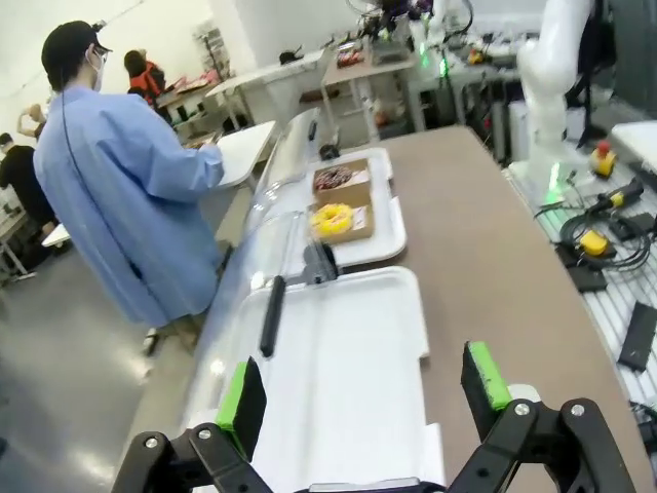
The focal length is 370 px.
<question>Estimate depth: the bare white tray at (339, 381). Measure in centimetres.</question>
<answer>48.6</answer>
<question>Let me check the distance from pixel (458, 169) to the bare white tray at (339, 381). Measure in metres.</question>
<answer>0.587</answer>
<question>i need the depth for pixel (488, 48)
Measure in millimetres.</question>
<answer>1993</answer>
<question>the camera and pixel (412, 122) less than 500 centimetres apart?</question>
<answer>Yes</answer>
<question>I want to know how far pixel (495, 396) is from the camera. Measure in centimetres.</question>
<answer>9.8</answer>
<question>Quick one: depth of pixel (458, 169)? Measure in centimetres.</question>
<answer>83.4</answer>
